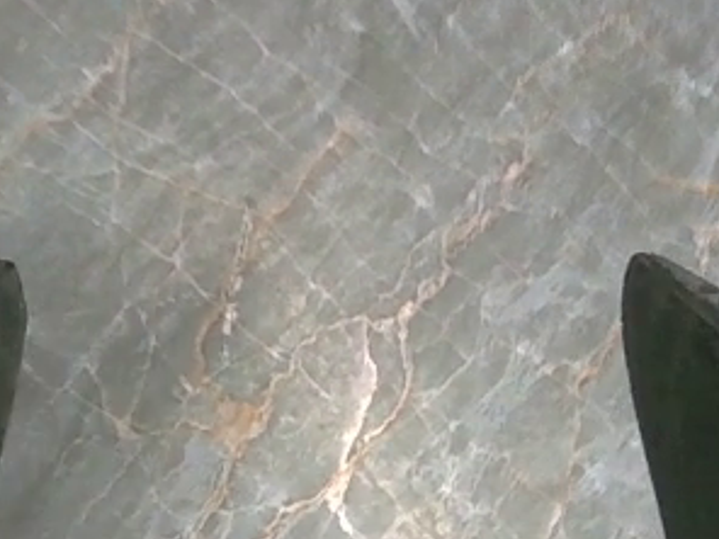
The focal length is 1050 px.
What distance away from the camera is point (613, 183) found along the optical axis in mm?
261

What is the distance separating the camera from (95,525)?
213 millimetres

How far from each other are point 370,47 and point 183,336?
77mm

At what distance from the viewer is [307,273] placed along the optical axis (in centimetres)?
23.0

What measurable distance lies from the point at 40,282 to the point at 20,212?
0.57 inches

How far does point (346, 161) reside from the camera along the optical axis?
234 millimetres

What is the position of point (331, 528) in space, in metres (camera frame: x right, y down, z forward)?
(-0.006, 0.055, 0.232)

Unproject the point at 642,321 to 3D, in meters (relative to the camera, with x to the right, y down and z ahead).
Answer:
(0.038, 0.007, 0.143)

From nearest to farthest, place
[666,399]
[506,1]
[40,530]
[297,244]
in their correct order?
[666,399]
[40,530]
[297,244]
[506,1]

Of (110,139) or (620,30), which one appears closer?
(110,139)

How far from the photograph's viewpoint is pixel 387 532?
9.35 inches

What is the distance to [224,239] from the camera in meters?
0.223

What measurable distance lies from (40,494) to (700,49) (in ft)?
0.633

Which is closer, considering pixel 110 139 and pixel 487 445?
pixel 110 139

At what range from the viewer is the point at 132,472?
21.6 cm

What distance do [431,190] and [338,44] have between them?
40 millimetres

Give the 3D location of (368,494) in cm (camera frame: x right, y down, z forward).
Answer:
(0.2, 4.8, 23.6)

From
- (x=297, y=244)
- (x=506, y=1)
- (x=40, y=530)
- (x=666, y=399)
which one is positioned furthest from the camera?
(x=506, y=1)

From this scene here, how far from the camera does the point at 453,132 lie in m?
0.244

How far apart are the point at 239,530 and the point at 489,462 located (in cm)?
6.0

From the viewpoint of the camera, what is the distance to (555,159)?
25.5 centimetres

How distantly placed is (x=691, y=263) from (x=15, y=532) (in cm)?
17.1

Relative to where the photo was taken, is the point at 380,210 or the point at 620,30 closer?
the point at 380,210
